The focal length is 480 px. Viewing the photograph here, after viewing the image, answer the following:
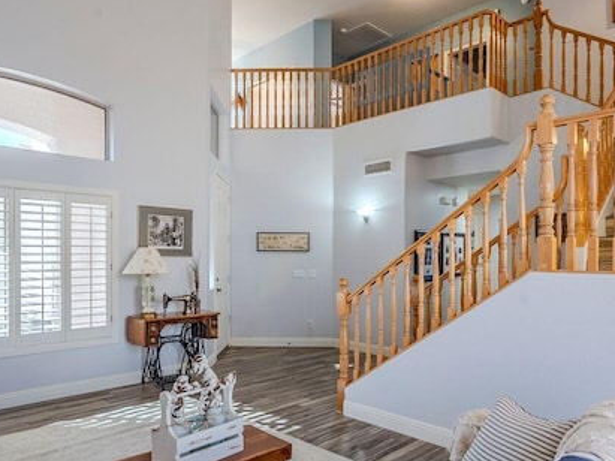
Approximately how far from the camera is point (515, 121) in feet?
19.0

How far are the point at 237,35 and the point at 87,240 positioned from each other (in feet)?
20.3

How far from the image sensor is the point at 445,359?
337 centimetres

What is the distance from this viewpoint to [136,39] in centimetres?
511

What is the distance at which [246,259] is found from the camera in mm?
7206

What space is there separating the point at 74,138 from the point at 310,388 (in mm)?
3436

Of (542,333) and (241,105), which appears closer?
(542,333)

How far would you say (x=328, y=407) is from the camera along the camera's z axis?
13.8 ft

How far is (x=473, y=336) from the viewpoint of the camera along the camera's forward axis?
3233 millimetres

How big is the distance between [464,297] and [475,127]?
288cm

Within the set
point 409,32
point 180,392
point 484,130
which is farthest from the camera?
point 409,32

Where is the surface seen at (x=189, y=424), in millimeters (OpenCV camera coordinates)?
(-492, 809, 1944)

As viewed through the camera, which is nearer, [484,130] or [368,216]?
[484,130]

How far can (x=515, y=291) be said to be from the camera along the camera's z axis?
9.98 feet

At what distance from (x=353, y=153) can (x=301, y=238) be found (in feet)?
4.80

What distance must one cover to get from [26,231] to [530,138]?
13.6 feet

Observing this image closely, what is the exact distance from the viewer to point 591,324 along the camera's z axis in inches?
107

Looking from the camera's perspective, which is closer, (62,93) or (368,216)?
(62,93)

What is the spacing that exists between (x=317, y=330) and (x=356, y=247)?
1373 mm

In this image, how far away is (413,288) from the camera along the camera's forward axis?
5.85 metres

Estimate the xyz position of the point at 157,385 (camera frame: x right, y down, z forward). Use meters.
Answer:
(-1.56, 1.62, 4.88)

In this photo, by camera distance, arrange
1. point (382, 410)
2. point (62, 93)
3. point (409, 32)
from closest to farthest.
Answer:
1. point (382, 410)
2. point (62, 93)
3. point (409, 32)

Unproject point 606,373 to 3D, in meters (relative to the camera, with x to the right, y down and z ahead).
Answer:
(1.68, 0.81, 2.65)
